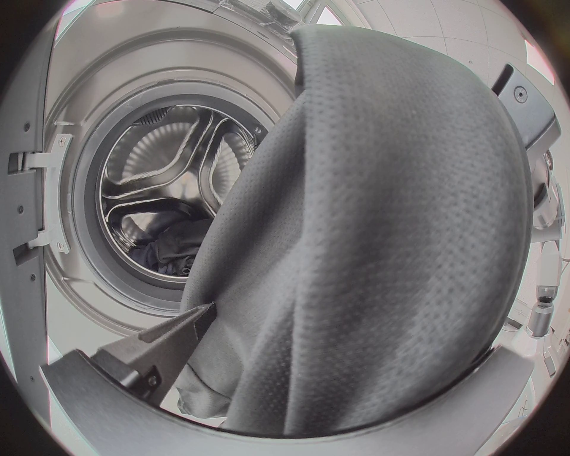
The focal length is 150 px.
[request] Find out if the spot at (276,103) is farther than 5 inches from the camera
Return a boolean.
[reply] true
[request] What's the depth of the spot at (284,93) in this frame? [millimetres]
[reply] 179 millimetres
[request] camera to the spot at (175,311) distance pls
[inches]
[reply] 7 inches
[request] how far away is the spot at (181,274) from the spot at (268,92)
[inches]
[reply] 13 inches
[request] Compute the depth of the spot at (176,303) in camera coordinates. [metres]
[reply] 0.19 metres
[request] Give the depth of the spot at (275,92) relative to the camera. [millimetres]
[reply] 172 millimetres
